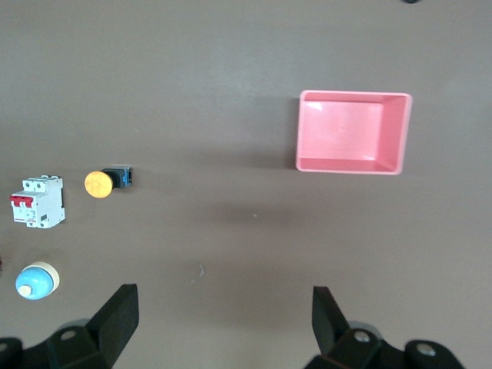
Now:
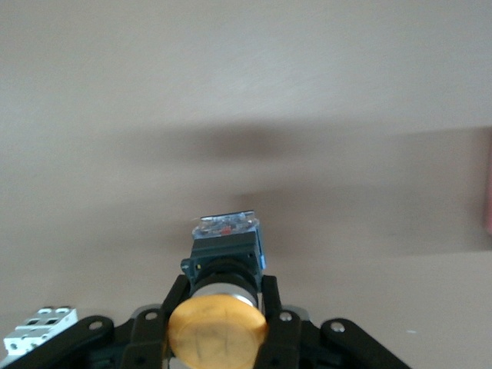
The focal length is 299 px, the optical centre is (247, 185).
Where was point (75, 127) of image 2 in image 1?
[74, 72]
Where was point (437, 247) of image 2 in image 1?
[267, 163]
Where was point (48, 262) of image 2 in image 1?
[50, 147]
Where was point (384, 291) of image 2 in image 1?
[237, 187]
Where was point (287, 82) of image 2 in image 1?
[189, 61]
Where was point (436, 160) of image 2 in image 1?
[266, 113]
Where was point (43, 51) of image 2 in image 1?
[62, 28]
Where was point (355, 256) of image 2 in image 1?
[221, 163]
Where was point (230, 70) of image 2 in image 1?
[159, 51]
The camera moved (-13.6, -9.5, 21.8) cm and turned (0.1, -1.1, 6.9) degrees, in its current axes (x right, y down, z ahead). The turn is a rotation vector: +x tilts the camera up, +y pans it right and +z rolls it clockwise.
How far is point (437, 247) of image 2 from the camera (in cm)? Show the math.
In image 1: (267, 163)
Lens distortion: small
Without the rotation = (267, 163) rotated by (-0.1, 1.1, -6.9) degrees = (270, 161)
Disparity in x = 270 - 437 = -167 px
Pixels from centre = 270 - 247 = 23 px
Depth = (focal length × move right - pixels from centre × move ahead) / disparity = (299 × (-13.6) - 23 × 21.8) / (-167) = (-4066.4 - 501.4) / (-167) = -4567.8 / (-167) = 27.4 cm
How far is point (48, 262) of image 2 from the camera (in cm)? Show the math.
In image 1: (50, 147)
Lens distortion: small
Without the rotation = (50, 147) rotated by (-0.1, 1.1, -6.9) degrees = (55, 171)
Disparity in y = 171 - 262 = -91 px
Pixels from centre = 171 - 185 = -14 px
Depth = (focal length × move down - pixels from centre × move ahead) / disparity = (299 × (-9.5) - (-14) × 21.8) / (-91) = (-2840.5 - (-305.2)) / (-91) = -2535.3 / (-91) = 27.9 cm
